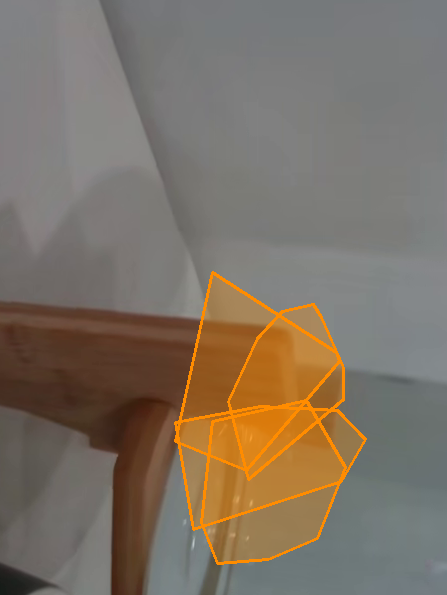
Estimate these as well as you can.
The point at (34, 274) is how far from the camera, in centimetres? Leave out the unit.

30.7

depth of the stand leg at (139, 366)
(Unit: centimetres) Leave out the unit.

21.0

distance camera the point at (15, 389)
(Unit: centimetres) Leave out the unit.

24.3

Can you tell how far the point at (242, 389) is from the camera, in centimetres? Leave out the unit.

20.2

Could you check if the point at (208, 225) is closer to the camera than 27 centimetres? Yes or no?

no

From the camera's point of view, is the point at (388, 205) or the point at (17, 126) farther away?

point at (388, 205)

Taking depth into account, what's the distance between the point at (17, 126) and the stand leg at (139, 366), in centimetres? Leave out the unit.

14.5

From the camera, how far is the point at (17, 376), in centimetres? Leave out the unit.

23.7

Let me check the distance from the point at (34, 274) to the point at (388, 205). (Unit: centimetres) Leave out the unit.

22.3

